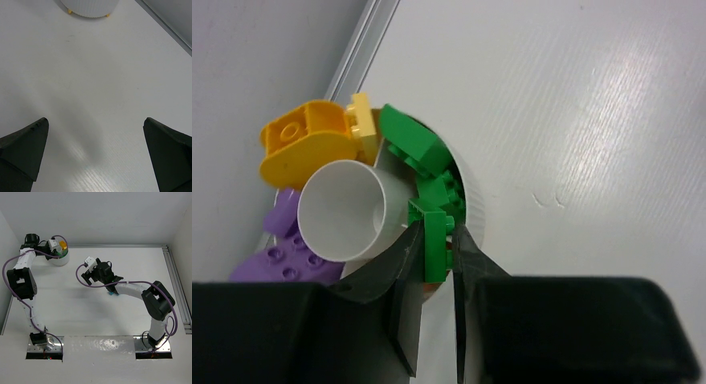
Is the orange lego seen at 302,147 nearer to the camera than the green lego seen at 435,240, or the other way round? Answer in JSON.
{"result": "green lego"}
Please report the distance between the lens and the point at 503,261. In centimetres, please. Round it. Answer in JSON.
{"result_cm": 27}
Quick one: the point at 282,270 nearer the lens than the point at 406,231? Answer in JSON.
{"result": false}
